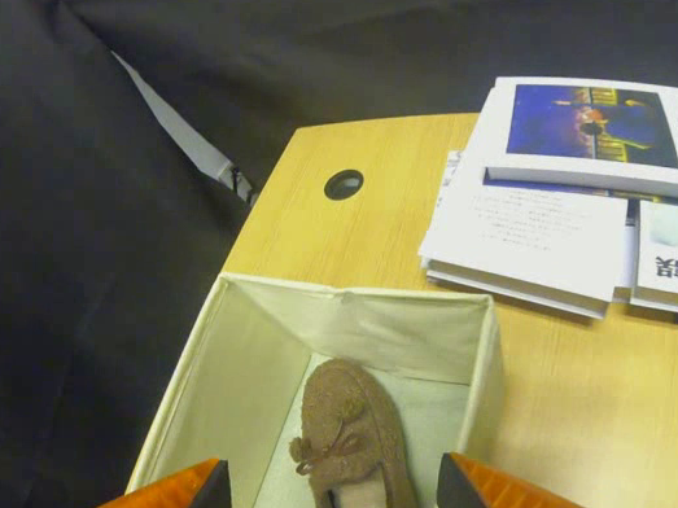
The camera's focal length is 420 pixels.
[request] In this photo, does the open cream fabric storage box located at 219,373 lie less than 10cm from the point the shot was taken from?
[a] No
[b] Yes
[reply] [a]
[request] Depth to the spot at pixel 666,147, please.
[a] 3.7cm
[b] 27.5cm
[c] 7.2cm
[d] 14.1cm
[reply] [b]
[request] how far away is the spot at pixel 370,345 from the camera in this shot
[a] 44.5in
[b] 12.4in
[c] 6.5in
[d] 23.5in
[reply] [b]
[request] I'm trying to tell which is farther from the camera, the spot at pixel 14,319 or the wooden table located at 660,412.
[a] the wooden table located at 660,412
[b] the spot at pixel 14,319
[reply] [b]
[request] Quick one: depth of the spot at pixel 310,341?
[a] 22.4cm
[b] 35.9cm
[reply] [b]
